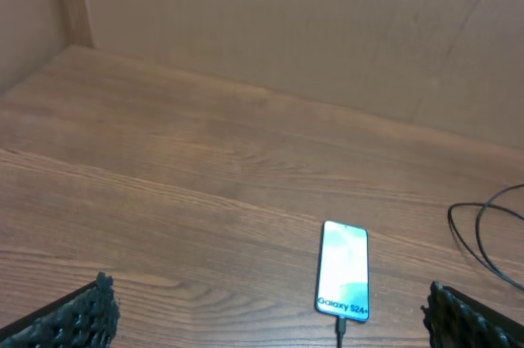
Measured from the camera, the phone at (342, 284) is 0.48m away.
The width of the phone at (342, 284) is 0.08m.
